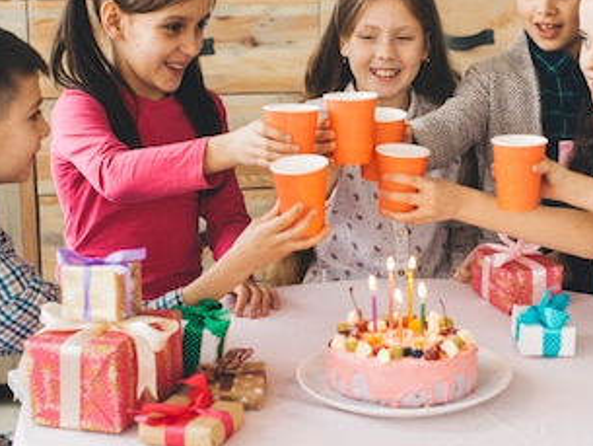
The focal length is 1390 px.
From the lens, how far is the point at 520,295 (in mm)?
2071

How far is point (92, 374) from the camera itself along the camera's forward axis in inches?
65.8

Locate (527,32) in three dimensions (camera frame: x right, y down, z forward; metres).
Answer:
(0.43, -0.35, 2.54)

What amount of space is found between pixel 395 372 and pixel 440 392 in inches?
2.4

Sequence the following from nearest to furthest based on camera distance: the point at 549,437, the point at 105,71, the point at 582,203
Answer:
the point at 549,437 < the point at 582,203 < the point at 105,71

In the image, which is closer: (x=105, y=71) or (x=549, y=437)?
(x=549, y=437)

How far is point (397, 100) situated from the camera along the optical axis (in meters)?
2.58

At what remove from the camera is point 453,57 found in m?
3.70

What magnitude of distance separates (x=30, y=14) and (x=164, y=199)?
1.31 meters

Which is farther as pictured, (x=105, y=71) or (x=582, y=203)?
(x=105, y=71)

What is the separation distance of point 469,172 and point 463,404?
975 mm

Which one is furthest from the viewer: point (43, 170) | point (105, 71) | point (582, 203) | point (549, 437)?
point (43, 170)

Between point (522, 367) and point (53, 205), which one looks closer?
point (522, 367)

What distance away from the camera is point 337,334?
1862 mm

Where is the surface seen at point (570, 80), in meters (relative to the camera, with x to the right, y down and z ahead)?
(0.51, -0.26, 2.54)

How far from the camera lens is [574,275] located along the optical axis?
229 cm

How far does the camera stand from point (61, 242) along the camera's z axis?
3749mm

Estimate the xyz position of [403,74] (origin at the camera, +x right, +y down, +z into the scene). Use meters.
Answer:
(0.19, -0.27, 2.52)

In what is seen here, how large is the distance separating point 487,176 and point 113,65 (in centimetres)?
71

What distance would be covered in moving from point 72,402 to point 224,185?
979 millimetres

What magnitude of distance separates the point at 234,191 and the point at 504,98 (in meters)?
0.53

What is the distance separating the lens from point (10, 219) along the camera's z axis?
12.2 feet

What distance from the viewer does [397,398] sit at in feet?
5.59
